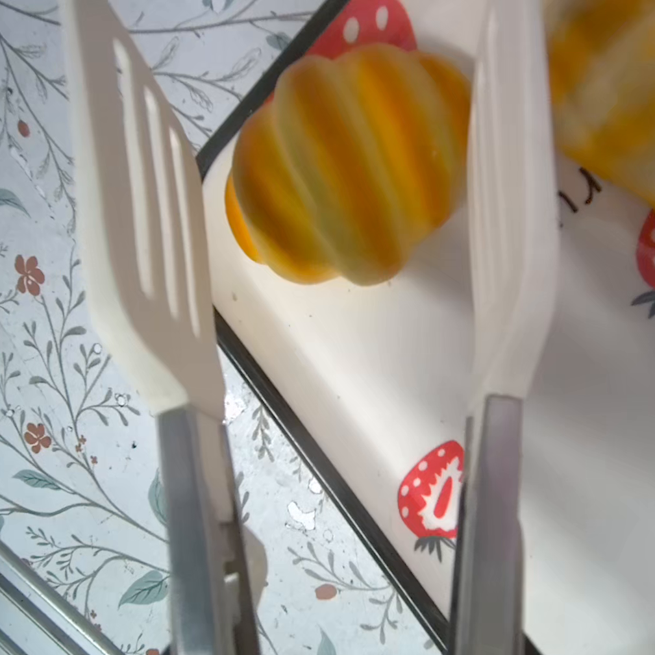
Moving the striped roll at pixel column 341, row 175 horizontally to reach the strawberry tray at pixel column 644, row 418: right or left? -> Right
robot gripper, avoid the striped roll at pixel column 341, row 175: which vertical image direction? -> Down
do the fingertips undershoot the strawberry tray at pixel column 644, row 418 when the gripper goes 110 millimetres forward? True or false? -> False
